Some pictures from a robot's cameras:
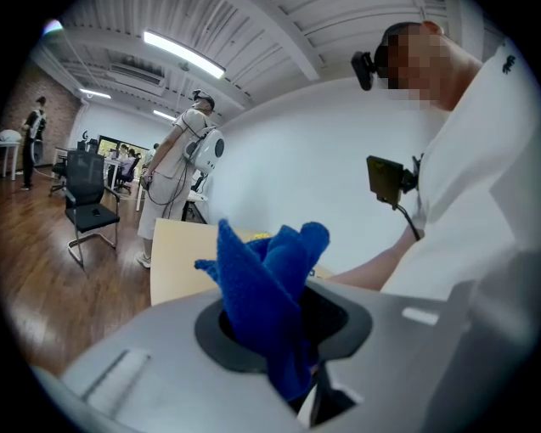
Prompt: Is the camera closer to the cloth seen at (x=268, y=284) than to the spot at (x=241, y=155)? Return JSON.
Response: {"value": true}

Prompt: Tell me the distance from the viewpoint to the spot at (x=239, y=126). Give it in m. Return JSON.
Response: {"value_m": 2.3}

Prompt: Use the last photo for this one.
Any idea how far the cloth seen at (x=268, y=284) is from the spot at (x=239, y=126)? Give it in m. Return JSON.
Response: {"value_m": 3.0}

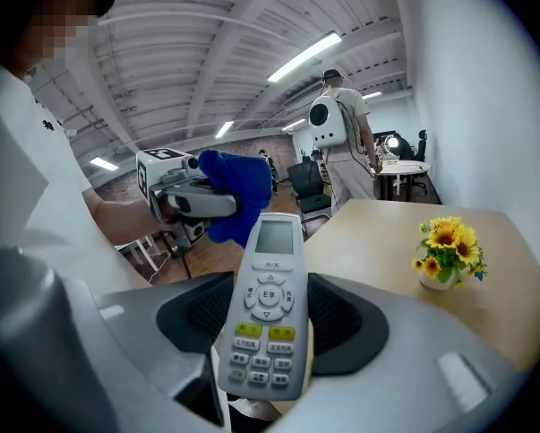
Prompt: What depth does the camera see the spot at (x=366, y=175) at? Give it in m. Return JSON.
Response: {"value_m": 0.9}

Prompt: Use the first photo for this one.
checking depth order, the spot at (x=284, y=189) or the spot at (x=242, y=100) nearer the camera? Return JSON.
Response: {"value": "spot at (x=284, y=189)"}

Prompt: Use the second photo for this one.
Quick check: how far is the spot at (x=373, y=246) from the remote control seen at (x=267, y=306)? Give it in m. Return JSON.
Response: {"value_m": 0.5}

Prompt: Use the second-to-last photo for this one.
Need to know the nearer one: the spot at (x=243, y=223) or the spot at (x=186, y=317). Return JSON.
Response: {"value": "spot at (x=186, y=317)"}

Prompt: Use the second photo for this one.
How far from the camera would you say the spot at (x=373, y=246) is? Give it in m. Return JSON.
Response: {"value_m": 0.4}

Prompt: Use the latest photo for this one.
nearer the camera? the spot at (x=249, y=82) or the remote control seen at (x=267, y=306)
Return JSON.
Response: {"value": "remote control seen at (x=267, y=306)"}

